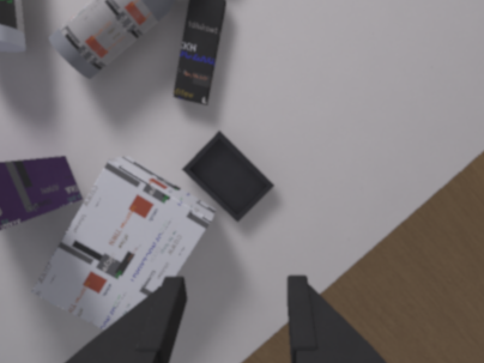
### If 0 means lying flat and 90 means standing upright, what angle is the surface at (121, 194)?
about 0 degrees

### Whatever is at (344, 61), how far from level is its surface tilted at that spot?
about 0 degrees

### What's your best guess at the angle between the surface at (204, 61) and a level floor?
about 0 degrees

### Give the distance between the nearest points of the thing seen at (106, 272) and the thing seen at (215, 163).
about 0.4 inches

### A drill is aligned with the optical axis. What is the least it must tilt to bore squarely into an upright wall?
about 83 degrees

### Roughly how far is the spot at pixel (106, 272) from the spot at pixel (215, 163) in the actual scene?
about 6.8 inches

